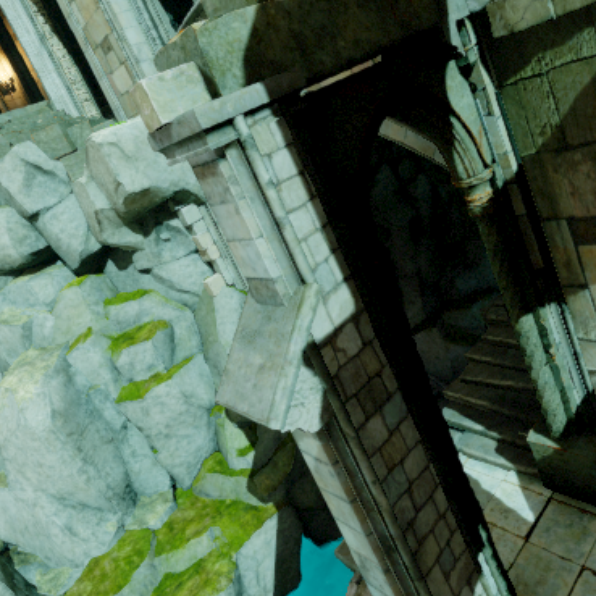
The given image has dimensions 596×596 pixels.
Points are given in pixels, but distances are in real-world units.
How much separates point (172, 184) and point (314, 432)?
10.1 metres

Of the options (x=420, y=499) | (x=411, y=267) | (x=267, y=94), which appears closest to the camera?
(x=267, y=94)

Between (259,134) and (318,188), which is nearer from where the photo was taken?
(259,134)

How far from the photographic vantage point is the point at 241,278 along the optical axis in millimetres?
14978

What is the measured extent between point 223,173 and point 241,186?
17 centimetres

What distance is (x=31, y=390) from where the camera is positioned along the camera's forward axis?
45.4 ft

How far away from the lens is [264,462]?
15.1 meters

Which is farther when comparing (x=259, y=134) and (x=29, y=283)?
(x=29, y=283)

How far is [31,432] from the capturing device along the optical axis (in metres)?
13.5

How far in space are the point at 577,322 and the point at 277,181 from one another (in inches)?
204

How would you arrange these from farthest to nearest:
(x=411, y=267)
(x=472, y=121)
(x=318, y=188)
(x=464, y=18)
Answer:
1. (x=411, y=267)
2. (x=472, y=121)
3. (x=464, y=18)
4. (x=318, y=188)

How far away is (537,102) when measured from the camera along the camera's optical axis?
5.74 meters

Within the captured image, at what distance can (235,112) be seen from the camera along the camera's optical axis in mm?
3710

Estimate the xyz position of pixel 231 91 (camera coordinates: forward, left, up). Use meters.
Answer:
(3.92, 0.52, 1.65)

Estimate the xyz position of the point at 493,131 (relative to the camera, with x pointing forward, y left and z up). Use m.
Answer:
(6.15, -2.43, 2.09)

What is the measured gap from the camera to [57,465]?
550 inches

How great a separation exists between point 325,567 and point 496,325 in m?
9.49

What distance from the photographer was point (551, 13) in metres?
4.92

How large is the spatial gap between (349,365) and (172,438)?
12.1 m

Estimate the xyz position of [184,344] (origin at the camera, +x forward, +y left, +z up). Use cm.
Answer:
(1581, 335, -127)

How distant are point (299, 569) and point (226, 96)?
47.6 feet

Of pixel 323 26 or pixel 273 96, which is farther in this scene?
pixel 323 26

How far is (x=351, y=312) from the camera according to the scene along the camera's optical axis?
460 cm
